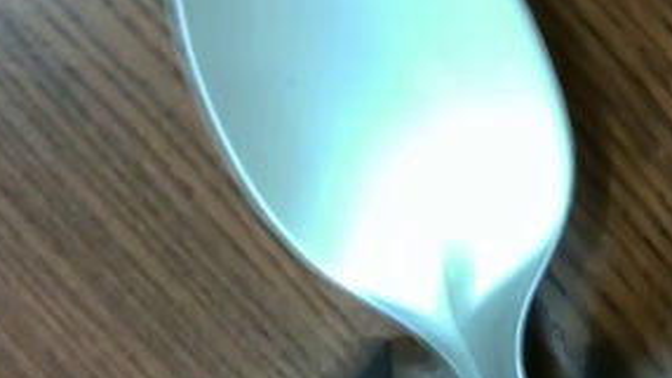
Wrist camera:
(1) I need the actual distance from point (x=55, y=304) to point (x=590, y=332), not the on-screen one. [cm] Round it.
Solution: Between point (x=55, y=304) and point (x=590, y=332), the distance is 7 centimetres.
(2) ok so point (x=55, y=304) and point (x=407, y=327), which one is further away from the camera in this shot
Solution: Between point (x=55, y=304) and point (x=407, y=327), the more distant from the lens is point (x=55, y=304).
(3) How far do you reckon point (x=137, y=313) is from point (x=555, y=193) in cm? Round it.
Solution: Between point (x=137, y=313) and point (x=555, y=193), the distance is 6 centimetres.
(4) Camera distance of point (x=137, y=313) in cm? Round it.
Solution: The camera depth at point (x=137, y=313) is 11 centimetres.
(5) dist point (x=407, y=327) to point (x=365, y=353) in cm? Round it.
Solution: The actual distance between point (x=407, y=327) and point (x=365, y=353) is close to 1 centimetre.
(6) Point (x=555, y=193) is how far from the camera in cm? Round it.
Solution: In this image, the depth of point (x=555, y=193) is roughly 8 centimetres.
(7) Depth to point (x=365, y=353), please. [cm] Round it.
Solution: The camera sees point (x=365, y=353) at a depth of 11 centimetres.
(8) what depth is point (x=590, y=332) at
[cm] Round it.
Solution: The camera is separated from point (x=590, y=332) by 9 centimetres.
